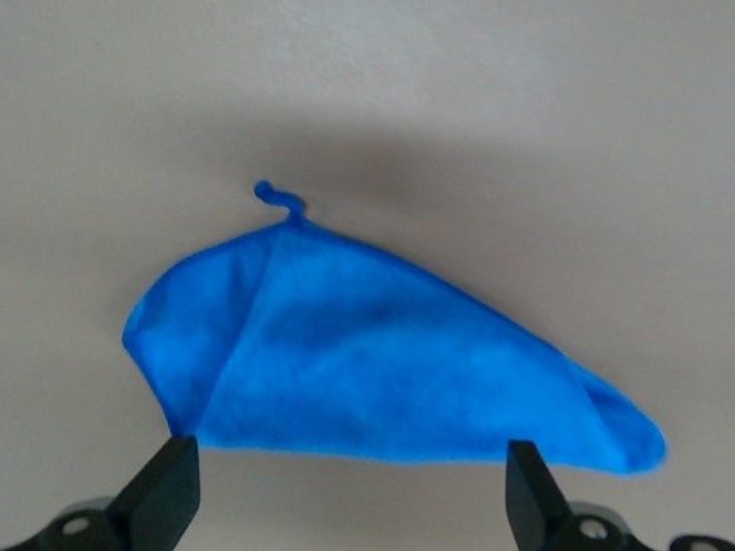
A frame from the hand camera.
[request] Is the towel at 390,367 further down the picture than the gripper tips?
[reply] No
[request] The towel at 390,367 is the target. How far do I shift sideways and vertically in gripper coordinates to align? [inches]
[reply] Right: 0.4 inches / down: 1.0 inches
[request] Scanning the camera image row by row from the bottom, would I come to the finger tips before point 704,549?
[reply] No
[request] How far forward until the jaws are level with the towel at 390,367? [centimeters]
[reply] 15.8 centimeters
